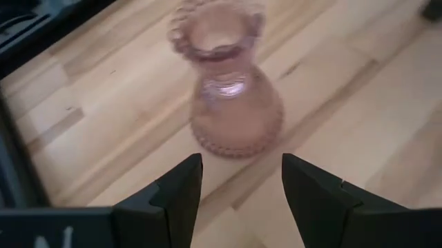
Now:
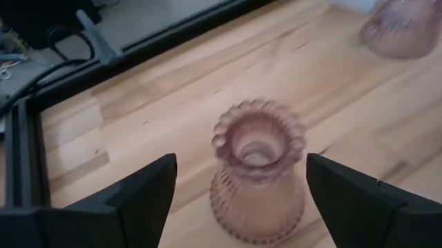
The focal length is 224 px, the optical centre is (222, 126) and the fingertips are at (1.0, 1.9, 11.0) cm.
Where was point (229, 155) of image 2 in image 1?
[190, 49]
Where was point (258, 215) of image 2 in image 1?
[239, 126]
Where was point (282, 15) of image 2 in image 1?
out of view
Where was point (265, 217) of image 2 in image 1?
[246, 128]
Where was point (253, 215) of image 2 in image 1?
[234, 127]
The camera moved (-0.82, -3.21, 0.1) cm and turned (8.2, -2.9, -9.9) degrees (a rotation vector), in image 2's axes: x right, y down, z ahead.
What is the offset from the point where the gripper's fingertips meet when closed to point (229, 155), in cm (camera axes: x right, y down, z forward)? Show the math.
Same point in image 1: (190, 49)
Lens distortion: small
Without the rotation = (190, 49) rotated by (-8.2, 2.9, 9.9) degrees = (213, 80)
Parallax in y = 80 − 155 = -75 px
Pixels from centre = 80 − 126 = -46 px
Depth = (focal length × move down − pixels from centre × move ahead) / parallax = (224 × (-3.21) − (-46) × 0.1) / (-75) = (-719.04 − (-4.6)) / (-75) = -714.44 / (-75) = 9.5 cm
Right of the camera = (x − centre x) × depth / focal length = (229 − 222) × 9.5 / 224 = 0.3 cm
Down from the camera = (y − centre y) × depth / focal length = (155 − 126) × 9.5 / 224 = 1.2 cm
From the fingertips = (right, down, depth) − fingertips = (0.3, 1.2, 9.5) − (1.0, 1.9, 11.0) = (-0.7, -0.7, -1.5) cm
Is that point where the fingertips would close? maybe
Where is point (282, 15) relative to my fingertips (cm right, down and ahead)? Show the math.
Same point in image 1: out of view, so can't triangulate
Depth ≈ 28.4 cm
Right of the camera ≈ 7.7 cm
Down from the camera ≈ -14.2 cm
From the fingertips = (right, down, depth) − fingertips = (7.7, -14.2, 28.4) − (1.0, 1.9, 11.0) = (6.7, -16.1, 17.4) cm
Is that point where the fingertips would close? no
